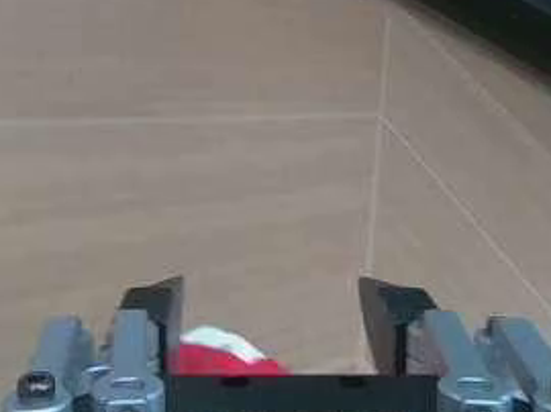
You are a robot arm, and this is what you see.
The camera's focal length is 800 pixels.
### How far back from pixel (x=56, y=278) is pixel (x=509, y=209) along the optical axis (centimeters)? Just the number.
19.8

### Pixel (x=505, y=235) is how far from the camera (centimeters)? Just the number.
45.4

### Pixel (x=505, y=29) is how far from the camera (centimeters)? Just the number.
71.6

